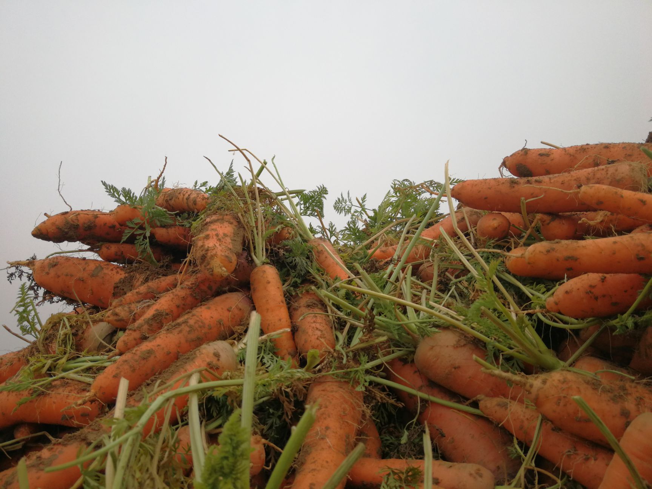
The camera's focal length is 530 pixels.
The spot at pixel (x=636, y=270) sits 404 mm from the camera.
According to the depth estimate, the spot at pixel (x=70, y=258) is 643 mm from the camera.
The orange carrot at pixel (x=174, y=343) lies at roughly 484 mm from the camera.
